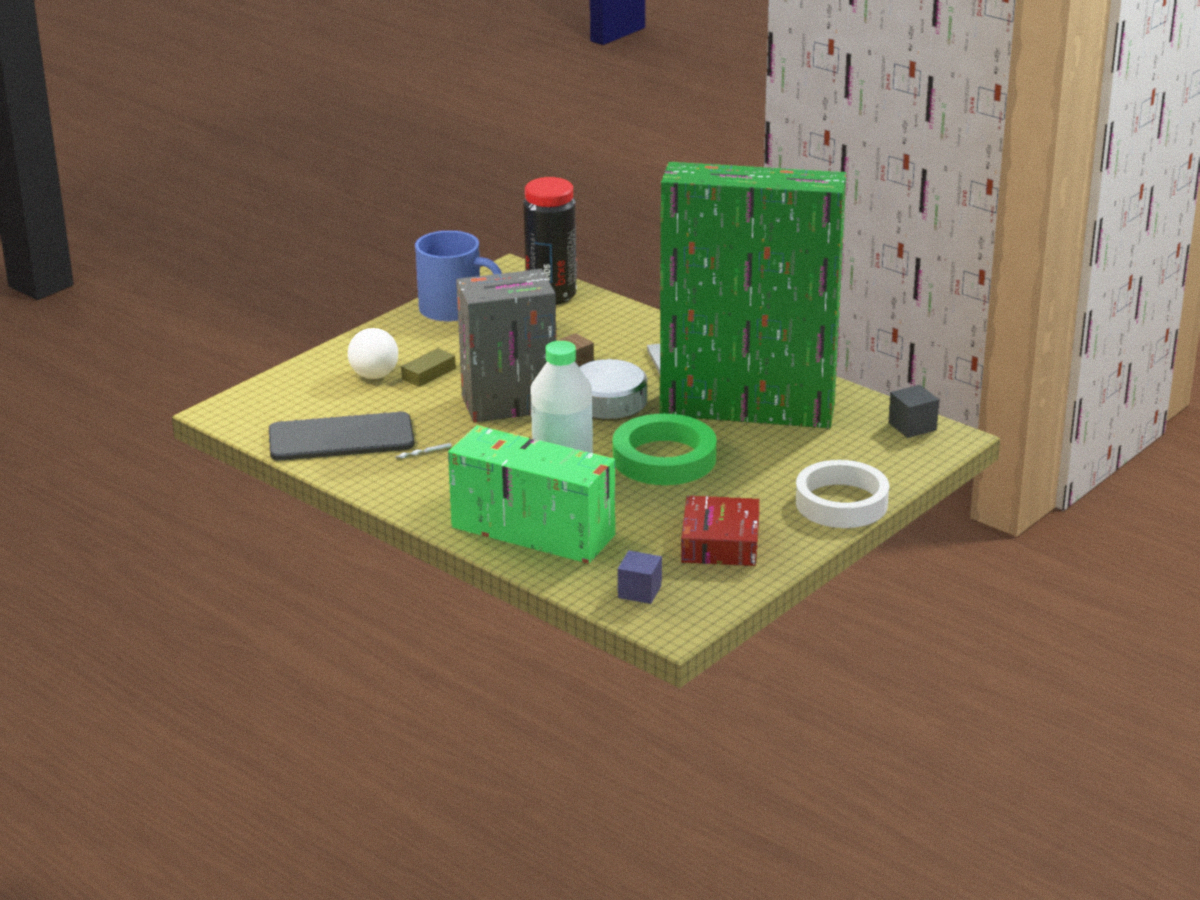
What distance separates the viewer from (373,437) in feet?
7.96

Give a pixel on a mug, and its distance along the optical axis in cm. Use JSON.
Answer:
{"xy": [443, 269], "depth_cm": 264.8}

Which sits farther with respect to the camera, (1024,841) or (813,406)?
(1024,841)

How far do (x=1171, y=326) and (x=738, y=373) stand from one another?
5.257ft

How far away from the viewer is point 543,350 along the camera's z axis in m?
2.45

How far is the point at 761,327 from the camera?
240.4 cm

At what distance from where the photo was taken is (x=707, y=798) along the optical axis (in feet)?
10.13

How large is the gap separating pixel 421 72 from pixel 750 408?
322.2 cm

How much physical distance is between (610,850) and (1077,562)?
1.02 metres

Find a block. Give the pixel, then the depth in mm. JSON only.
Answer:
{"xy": [428, 367], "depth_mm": 2546}

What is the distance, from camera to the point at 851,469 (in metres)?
2.34

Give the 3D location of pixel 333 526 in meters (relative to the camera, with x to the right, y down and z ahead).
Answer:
(-0.438, 0.126, 3.703)

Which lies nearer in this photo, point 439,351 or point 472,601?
point 439,351

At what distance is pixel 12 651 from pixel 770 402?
4.857 feet

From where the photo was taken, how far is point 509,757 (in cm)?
317.1

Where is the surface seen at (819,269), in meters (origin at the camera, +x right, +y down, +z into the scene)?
(0.230, -0.189, 2.358)

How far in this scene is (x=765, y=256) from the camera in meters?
2.36

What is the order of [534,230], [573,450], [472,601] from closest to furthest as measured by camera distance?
[573,450], [534,230], [472,601]

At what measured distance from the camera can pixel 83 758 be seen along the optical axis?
3.18m
